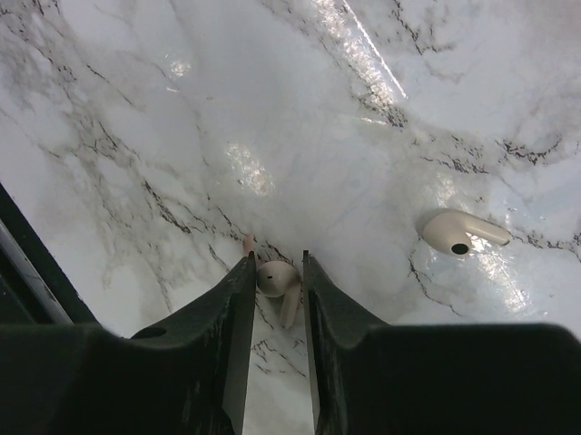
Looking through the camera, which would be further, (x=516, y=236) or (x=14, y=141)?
(x=14, y=141)

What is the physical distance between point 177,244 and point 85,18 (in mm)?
104

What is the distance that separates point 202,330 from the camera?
0.248ft

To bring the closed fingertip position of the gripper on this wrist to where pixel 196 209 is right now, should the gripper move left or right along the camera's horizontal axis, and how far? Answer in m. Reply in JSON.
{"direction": "left", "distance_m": 0.036}

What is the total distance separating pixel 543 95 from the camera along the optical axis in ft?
0.412

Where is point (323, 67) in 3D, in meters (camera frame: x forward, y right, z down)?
(0.137, 0.012, -0.059)

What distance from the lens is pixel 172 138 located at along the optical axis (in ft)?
0.501

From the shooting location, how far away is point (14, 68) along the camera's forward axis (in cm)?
16.0

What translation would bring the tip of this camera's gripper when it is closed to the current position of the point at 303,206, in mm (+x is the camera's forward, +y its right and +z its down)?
(-1, 11, -25)

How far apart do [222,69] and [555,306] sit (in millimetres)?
163

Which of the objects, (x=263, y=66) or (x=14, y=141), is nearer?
(x=263, y=66)

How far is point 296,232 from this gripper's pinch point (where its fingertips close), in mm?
16

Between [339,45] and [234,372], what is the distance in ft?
0.388

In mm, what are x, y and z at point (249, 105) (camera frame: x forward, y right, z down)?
(144, -18, -46)

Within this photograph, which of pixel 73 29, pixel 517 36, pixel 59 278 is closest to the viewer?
pixel 517 36

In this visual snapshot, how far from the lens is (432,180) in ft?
0.452

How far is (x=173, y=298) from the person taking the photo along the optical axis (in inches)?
6.62

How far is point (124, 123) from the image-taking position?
6.11 inches

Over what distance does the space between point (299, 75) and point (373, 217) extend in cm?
6.4

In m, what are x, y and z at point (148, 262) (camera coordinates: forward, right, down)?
(0.167, -0.068, 0.020)

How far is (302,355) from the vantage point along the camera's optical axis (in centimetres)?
16.2

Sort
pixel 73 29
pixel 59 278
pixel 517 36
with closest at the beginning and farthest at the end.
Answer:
pixel 517 36 < pixel 73 29 < pixel 59 278

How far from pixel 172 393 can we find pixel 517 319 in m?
0.141

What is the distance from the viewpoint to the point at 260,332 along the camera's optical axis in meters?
0.163

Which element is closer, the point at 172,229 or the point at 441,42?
the point at 441,42

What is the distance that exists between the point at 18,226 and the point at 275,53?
15.4 centimetres

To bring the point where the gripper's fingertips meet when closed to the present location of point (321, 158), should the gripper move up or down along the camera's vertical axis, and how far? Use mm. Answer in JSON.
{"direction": "up", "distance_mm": 44}
